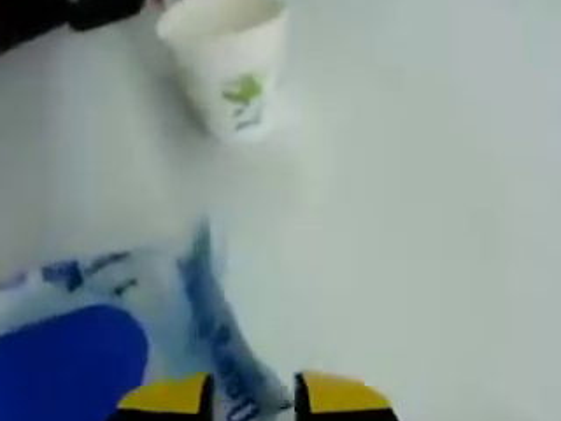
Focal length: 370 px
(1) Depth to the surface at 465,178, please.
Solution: ~20.5 cm
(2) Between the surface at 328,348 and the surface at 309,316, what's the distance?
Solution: ~1.7 cm
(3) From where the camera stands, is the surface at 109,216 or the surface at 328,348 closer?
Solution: The surface at 328,348
